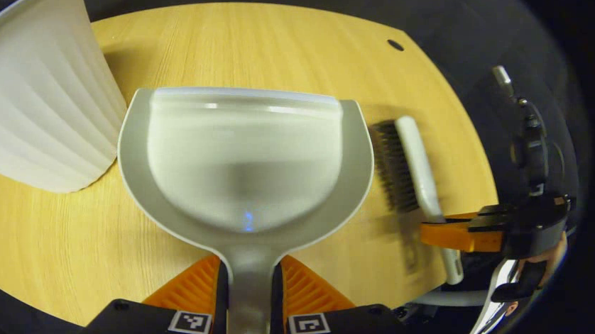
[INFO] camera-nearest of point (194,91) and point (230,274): point (230,274)
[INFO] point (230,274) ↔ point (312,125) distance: 14 centimeters
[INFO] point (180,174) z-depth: 15 centimeters
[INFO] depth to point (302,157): 18 centimeters
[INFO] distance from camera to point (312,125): 18 centimeters
